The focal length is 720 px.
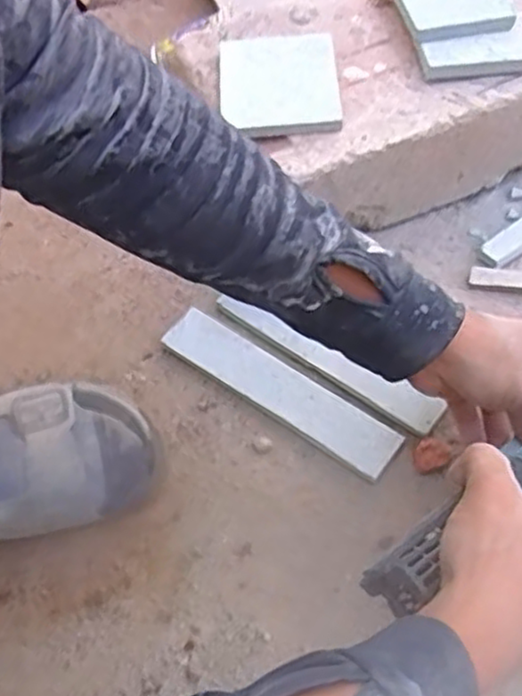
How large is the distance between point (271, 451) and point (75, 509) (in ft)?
0.474

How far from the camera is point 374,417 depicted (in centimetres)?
52.4

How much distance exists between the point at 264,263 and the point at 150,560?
0.230m

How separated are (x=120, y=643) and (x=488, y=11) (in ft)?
1.815

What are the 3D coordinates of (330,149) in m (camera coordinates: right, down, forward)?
(0.052, -0.147, 0.546)

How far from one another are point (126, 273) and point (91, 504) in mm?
224

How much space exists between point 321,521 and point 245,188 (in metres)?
0.245

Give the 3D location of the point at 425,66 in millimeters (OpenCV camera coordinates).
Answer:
(130, -219, 574)

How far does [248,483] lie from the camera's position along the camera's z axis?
512mm

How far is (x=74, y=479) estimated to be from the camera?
472 millimetres

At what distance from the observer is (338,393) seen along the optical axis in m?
0.538

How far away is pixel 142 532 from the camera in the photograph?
495mm

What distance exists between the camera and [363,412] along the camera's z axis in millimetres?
526

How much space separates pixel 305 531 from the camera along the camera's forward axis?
490 mm

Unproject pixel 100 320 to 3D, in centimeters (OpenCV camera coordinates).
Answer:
(-13.3, -2.0, 60.0)

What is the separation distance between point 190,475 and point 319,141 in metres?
0.268

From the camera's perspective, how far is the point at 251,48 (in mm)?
593

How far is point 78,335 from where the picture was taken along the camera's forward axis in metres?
0.594
